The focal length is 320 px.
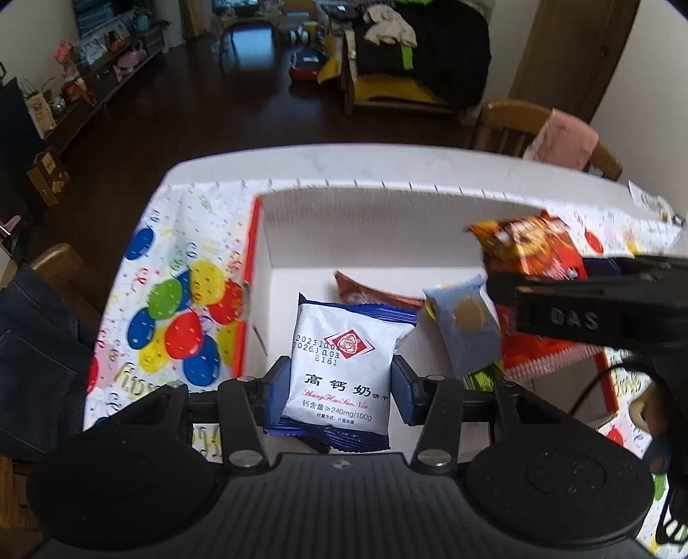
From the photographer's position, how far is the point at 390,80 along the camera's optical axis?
1.557 metres

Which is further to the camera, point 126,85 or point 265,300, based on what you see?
point 126,85

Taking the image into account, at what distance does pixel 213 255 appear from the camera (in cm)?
34.5

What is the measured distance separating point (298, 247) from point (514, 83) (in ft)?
7.334

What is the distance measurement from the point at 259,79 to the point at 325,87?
58.0 centimetres

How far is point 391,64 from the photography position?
1416 mm

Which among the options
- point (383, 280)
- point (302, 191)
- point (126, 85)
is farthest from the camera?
point (126, 85)

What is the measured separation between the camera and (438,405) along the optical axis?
8.5 cm

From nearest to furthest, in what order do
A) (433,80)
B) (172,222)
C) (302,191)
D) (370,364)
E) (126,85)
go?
(370,364) < (302,191) < (172,222) < (433,80) < (126,85)

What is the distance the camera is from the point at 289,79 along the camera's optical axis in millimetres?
2116

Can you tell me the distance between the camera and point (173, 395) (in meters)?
0.085

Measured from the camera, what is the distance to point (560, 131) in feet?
1.977

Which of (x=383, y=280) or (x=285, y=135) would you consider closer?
(x=383, y=280)

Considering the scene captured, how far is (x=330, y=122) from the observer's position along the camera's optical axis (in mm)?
1758

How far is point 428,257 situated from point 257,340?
0.198 m

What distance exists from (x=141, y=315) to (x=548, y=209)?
1.912 ft

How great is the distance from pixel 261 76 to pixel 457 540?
2823 mm

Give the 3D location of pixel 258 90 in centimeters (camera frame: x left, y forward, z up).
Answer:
(60.8, 201.6, 146.3)

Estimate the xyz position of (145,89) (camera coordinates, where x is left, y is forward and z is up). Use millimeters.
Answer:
(1801, 2155, 1833)

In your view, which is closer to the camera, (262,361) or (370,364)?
(370,364)

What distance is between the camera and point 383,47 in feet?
4.356

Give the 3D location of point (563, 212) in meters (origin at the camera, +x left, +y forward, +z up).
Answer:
(-0.364, 0.425, 0.122)

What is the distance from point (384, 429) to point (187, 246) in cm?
30.7
